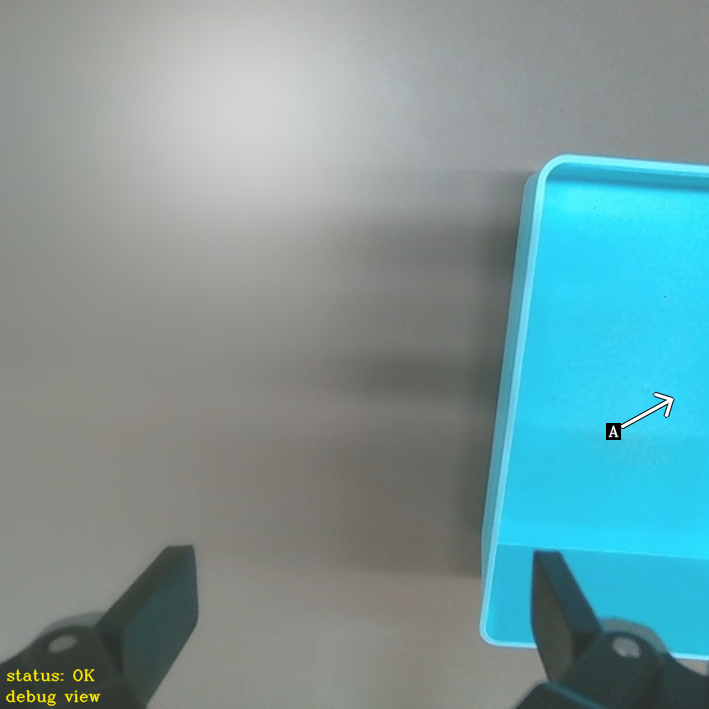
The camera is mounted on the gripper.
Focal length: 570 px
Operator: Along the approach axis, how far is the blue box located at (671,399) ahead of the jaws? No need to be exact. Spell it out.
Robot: twenty-seven centimetres
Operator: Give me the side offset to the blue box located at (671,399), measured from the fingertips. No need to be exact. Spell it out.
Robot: right: twenty-one centimetres
